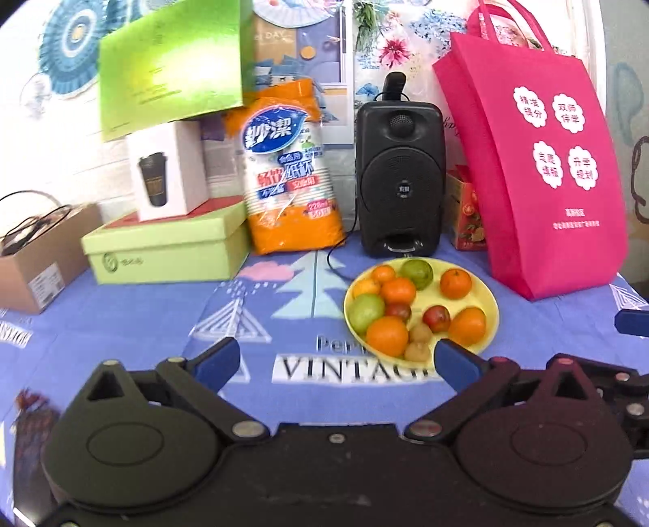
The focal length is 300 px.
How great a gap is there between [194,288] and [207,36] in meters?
0.393

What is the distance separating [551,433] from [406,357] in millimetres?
252

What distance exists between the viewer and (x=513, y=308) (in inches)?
13.80

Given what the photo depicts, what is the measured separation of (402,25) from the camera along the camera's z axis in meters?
0.389

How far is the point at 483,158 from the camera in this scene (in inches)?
15.25

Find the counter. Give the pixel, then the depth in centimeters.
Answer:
(142, 320), 35.8 centimeters

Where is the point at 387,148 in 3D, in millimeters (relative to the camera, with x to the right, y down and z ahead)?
(75, -169, 397)

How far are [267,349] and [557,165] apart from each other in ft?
1.593

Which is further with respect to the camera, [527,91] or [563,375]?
[527,91]

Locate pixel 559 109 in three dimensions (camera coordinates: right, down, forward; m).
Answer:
(0.381, -0.270, 0.350)

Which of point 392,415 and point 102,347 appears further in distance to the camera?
point 102,347

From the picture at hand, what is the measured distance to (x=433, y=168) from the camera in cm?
40.0

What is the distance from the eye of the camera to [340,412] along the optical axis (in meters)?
0.243

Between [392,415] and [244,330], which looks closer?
[392,415]

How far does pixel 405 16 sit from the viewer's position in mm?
379

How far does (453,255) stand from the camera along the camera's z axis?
0.473m

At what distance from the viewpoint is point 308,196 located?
0.470 meters

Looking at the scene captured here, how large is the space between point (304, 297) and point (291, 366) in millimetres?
122
